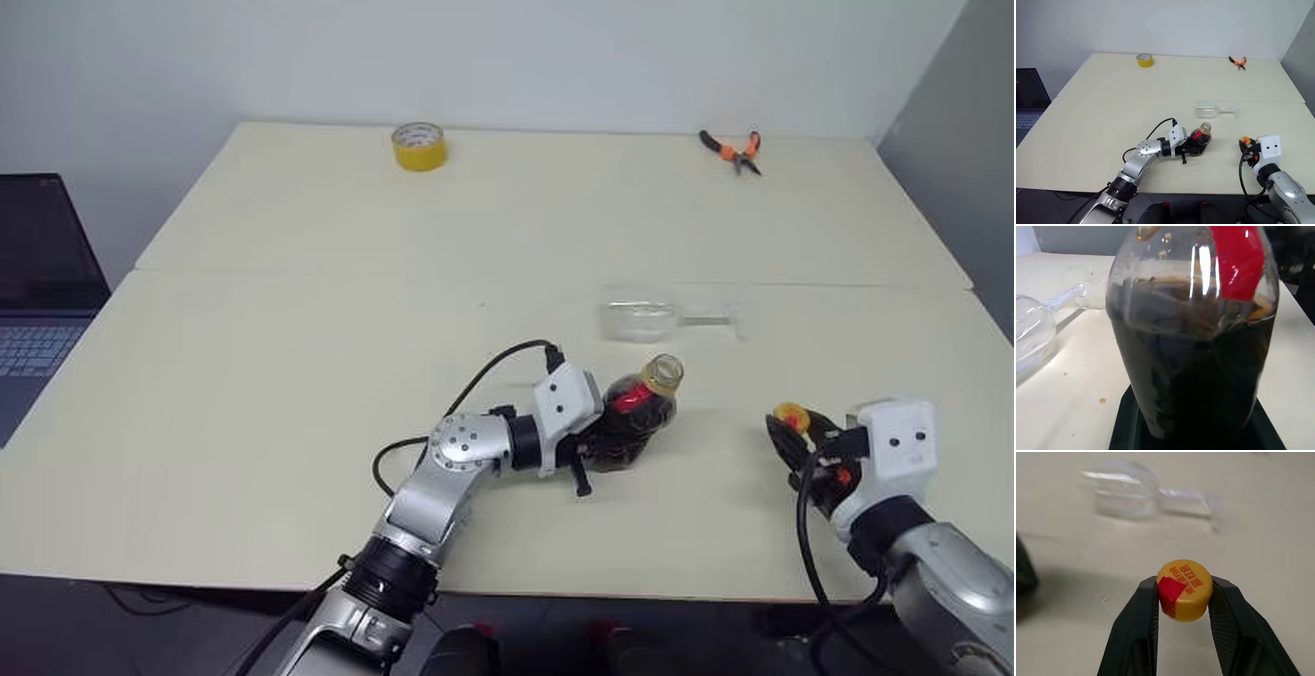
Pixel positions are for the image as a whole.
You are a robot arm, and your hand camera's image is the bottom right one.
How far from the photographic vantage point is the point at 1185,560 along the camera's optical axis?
9.6cm

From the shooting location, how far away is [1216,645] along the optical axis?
0.081 meters

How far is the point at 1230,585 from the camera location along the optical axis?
80mm

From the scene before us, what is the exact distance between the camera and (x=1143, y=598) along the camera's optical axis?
0.236ft

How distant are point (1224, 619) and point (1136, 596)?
0.116ft

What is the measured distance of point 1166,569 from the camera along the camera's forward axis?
0.092 m

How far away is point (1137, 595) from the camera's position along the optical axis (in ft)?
0.243

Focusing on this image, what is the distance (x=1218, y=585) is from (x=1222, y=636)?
0.021 metres

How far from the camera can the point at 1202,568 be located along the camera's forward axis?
0.091m

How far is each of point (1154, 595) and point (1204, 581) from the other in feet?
0.085

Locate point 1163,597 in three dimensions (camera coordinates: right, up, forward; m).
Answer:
(0.001, -0.015, 0.081)

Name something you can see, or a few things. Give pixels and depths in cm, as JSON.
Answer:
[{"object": "yellow cap", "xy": [1183, 590], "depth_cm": 8.1}]

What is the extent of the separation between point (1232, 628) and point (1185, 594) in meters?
0.023

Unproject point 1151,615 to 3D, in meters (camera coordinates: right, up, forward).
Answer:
(-0.003, -0.019, 0.065)

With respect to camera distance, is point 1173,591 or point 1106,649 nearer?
point 1106,649

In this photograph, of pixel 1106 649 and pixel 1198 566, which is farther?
pixel 1198 566

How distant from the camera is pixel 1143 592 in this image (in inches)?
2.99
